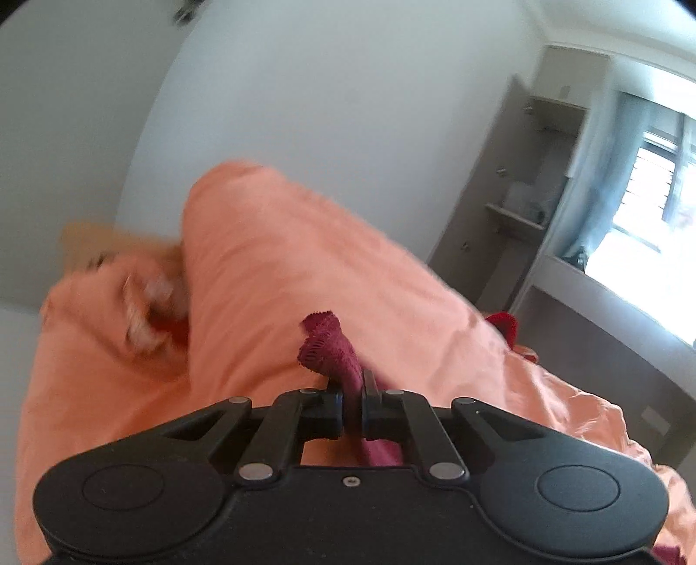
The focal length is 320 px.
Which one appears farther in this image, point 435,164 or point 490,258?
point 490,258

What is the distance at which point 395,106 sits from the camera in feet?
4.135

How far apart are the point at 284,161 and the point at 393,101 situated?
1.859 ft

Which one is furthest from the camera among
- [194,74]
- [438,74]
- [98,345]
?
[438,74]

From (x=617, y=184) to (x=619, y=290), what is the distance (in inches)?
28.54

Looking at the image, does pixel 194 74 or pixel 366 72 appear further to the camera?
pixel 366 72

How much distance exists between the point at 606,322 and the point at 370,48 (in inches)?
66.65

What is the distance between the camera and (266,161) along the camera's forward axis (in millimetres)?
1110

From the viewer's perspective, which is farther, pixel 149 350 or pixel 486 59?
pixel 486 59

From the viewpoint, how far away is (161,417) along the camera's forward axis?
0.290m

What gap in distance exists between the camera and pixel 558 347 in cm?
186.1

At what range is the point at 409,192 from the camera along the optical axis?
5.073ft

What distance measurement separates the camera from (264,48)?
84.9cm

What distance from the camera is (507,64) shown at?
1413mm

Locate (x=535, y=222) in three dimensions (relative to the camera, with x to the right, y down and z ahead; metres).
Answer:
(1.121, -0.472, 1.756)

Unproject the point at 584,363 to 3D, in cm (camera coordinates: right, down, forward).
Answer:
(150.7, 42.6, 171.3)

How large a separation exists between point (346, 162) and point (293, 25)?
24.89 inches

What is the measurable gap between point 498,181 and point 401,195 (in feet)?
2.596

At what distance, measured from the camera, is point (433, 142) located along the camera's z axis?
1463 millimetres

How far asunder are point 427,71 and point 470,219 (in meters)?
0.938

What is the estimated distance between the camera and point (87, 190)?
0.728 metres

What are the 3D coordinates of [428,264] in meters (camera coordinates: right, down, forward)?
(0.433, -0.199, 1.869)

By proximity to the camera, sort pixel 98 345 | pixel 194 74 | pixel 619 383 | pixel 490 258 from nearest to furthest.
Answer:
pixel 98 345 < pixel 194 74 < pixel 619 383 < pixel 490 258
